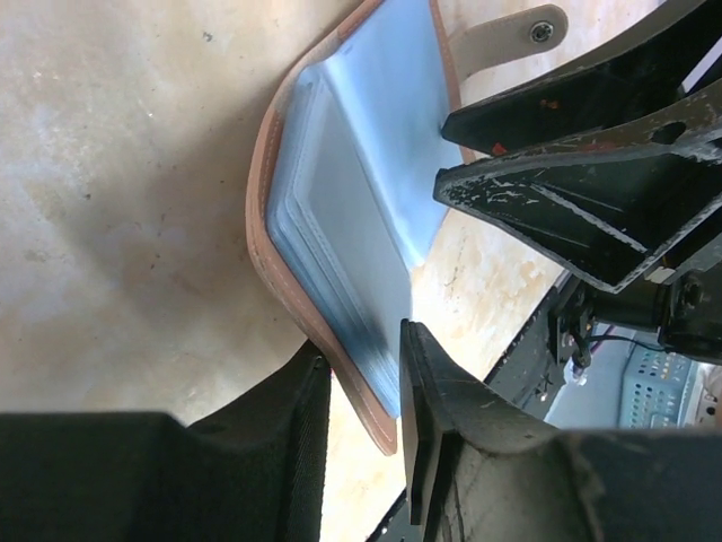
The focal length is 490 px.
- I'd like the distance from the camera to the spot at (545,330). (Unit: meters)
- Estimated at 0.398 meters.
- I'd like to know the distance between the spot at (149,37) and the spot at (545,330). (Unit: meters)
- Close to 0.363 meters.
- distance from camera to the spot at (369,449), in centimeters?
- Somewhere near 22.6 centimeters.
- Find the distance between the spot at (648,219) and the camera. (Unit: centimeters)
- It's 17.5 centimeters away.
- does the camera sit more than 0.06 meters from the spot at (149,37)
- Yes
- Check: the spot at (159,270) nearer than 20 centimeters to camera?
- Yes
